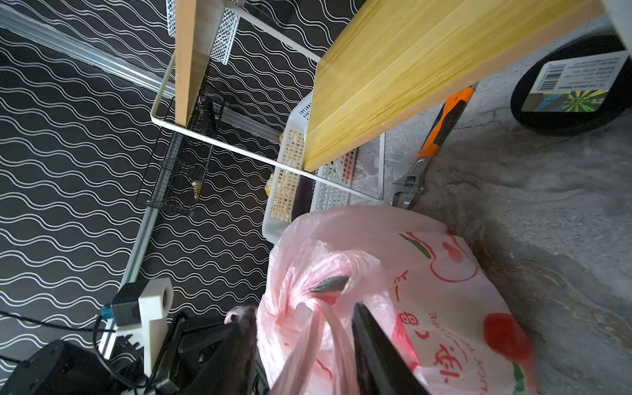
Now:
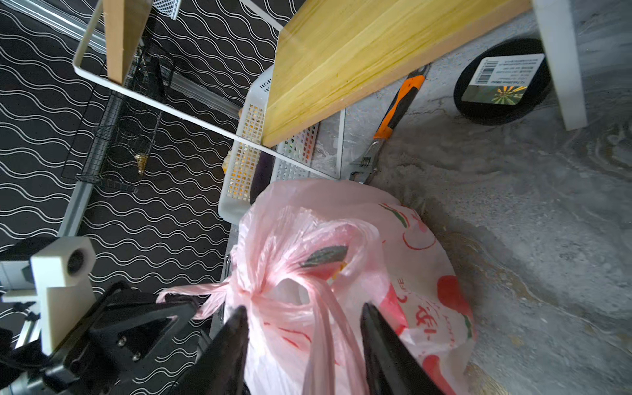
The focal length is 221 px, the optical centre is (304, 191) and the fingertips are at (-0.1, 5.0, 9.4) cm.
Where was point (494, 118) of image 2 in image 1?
[567, 128]
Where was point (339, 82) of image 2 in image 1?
[379, 106]
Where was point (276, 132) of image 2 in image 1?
[317, 158]
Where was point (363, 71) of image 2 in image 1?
[405, 95]
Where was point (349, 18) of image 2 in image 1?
[387, 45]
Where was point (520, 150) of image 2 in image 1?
[607, 163]
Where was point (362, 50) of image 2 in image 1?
[402, 74]
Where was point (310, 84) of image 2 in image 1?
[349, 109]
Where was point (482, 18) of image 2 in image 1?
[540, 30]
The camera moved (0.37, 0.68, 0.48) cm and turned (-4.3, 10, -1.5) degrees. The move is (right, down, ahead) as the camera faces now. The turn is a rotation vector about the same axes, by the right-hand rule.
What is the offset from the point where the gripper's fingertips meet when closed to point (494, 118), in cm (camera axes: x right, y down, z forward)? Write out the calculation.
Same point in image 1: (567, 128)
Lens distortion: small
Corrected for the turn = (567, 128) rotated by (4.3, -10, 1.5) degrees = (495, 127)
Parallax in y = 127 − 118 = 9 px, too small to triangulate
Depth ≈ 22.9 cm
Right of the camera ≈ 19.8 cm
Down from the camera ≈ -7.1 cm
Offset = (right, down, depth) − fingertips = (19.8, -7.1, 22.9) − (-0.1, 5.0, 9.4) = (19.9, -12.1, 13.5) cm
Would the fingertips close on that exact spot? no
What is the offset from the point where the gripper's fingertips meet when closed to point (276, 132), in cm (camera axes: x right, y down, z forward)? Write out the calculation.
Same point in image 1: (317, 158)
Lens distortion: small
Corrected for the turn = (317, 158) rotated by (4.3, -10, 1.5) degrees = (279, 140)
Parallax in y = 140 − 132 = 8 px, too small to triangulate
Depth ≈ 29.1 cm
Right of the camera ≈ -3.7 cm
Down from the camera ≈ -7.2 cm
Offset = (right, down, depth) − fingertips = (-3.7, -7.2, 29.1) − (-0.1, 5.0, 9.4) = (-3.6, -12.2, 19.7) cm
Would the fingertips close on that exact spot? no
